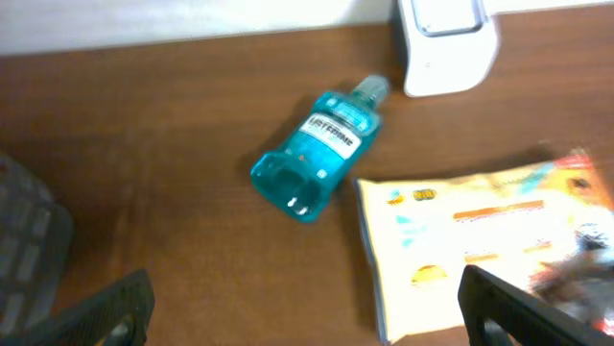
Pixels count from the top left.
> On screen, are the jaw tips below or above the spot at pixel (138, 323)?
above
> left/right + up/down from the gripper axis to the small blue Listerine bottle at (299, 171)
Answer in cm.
left: 0.7 cm; down: 5.7 cm
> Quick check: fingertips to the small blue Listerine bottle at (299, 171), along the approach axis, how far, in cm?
19.7 cm
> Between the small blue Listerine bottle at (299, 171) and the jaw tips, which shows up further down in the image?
the jaw tips
